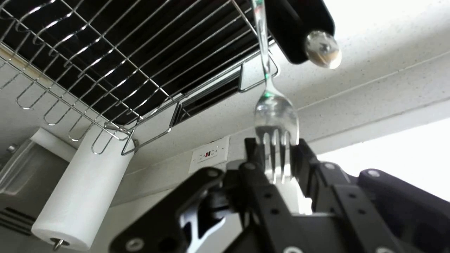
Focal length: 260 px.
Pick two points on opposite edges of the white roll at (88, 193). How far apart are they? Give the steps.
Physical size ≈ 12.5 cm
Edges: (61, 179), (109, 204)
Size in the image = sqrt((109 - 61)^2 + (204 - 179)^2) = 54 px
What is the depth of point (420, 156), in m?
0.39
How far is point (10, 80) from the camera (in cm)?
59.6
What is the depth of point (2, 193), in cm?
65.9
